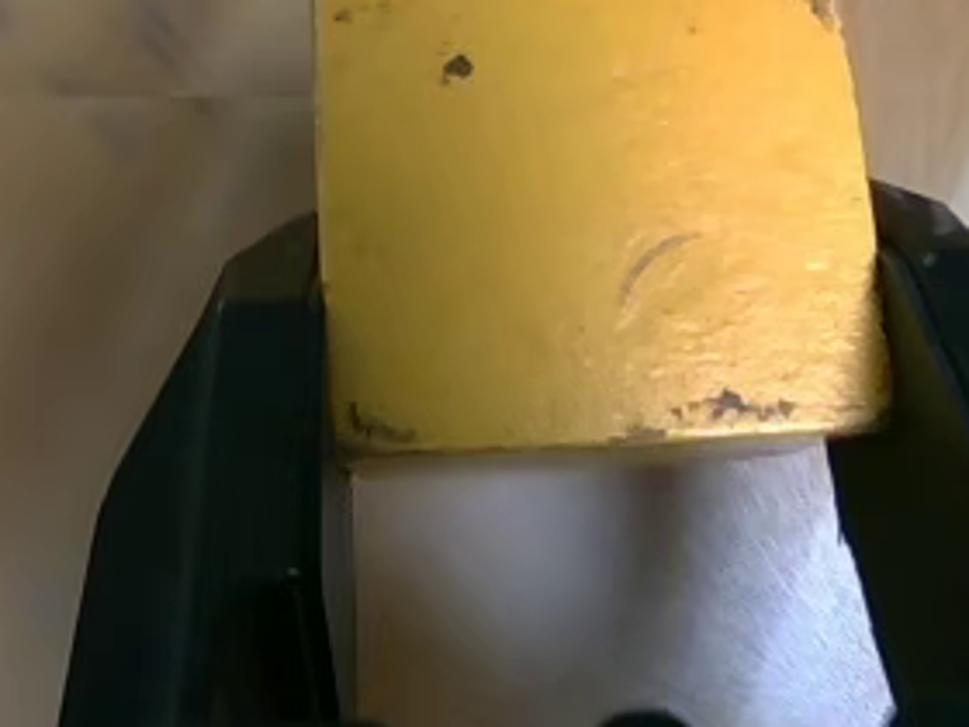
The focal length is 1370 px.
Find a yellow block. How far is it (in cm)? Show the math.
Pixel: (596, 192)
Opposite edges: (318, 216), (867, 177)
Apparent size = √((867 − 318)² + (216 − 177)²) = 550 px
Real size ≈ 4.1 cm
Depth = focal length × real size ÷ apparent size = 1370 × 4.1 ÷ 550 = 10.2 cm
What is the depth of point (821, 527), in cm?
14.7
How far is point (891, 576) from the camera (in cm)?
10.1
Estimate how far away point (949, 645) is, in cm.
8.8
